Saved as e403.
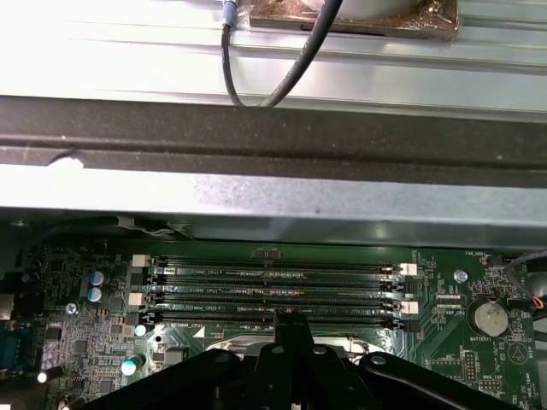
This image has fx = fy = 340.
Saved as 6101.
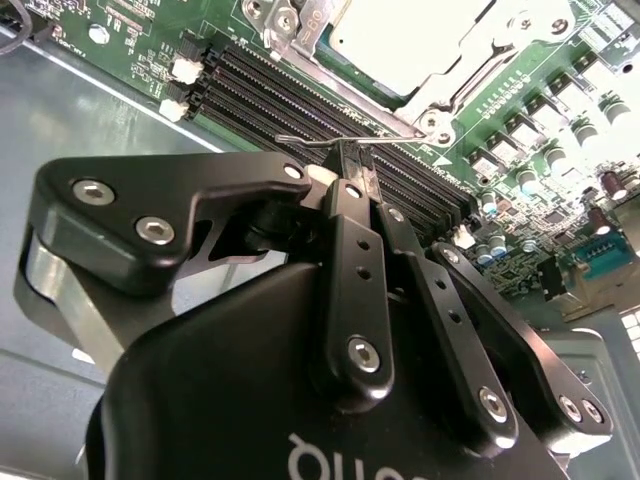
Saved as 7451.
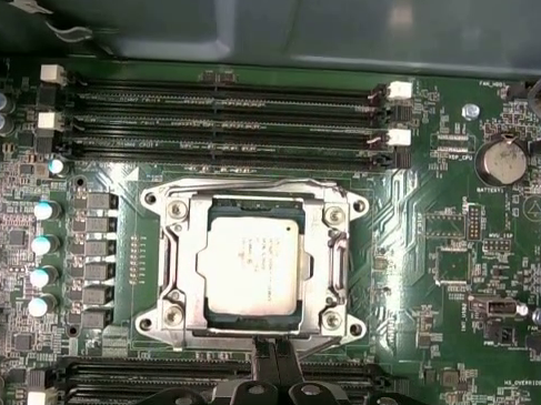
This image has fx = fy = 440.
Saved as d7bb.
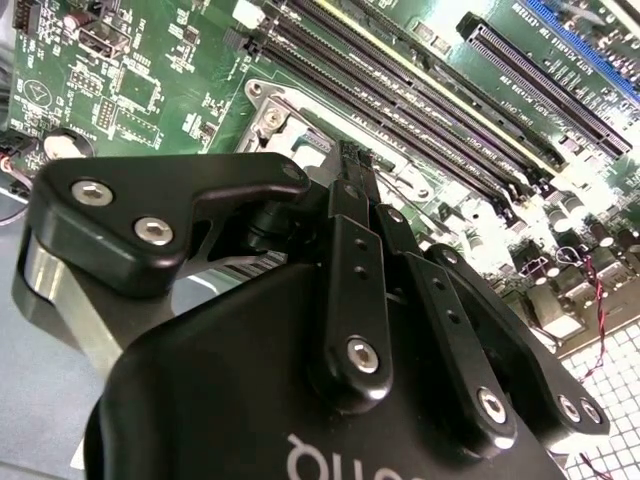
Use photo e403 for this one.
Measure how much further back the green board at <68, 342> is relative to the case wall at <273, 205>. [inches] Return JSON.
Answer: {"estimate_in": 5.3}
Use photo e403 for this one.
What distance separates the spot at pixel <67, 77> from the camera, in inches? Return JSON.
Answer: {"estimate_in": 9.6}
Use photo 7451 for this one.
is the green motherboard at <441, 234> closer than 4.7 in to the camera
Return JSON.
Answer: {"estimate": false}
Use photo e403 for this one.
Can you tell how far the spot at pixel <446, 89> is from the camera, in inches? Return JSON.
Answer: {"estimate_in": 10.3}
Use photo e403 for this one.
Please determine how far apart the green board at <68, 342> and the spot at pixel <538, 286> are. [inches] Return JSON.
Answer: {"estimate_in": 11.8}
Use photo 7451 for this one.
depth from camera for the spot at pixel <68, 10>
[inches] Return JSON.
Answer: {"estimate_in": 6.6}
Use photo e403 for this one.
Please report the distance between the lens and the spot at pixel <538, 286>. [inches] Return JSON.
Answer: {"estimate_in": 8.9}
